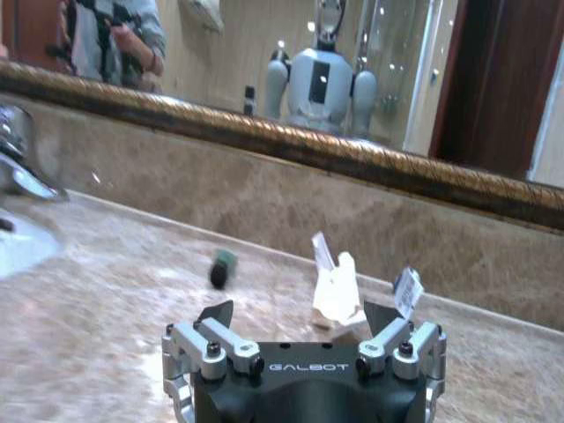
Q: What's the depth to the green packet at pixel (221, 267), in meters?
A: I'd estimate 0.371 meters.
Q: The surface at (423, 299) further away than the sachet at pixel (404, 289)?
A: Yes
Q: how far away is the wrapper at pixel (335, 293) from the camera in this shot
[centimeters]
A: The camera is 38.5 centimeters from the wrapper at pixel (335, 293).
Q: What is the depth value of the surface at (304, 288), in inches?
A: About 16.9 inches.
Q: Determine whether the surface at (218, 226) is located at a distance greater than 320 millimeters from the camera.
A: Yes
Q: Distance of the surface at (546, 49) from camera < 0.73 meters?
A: No
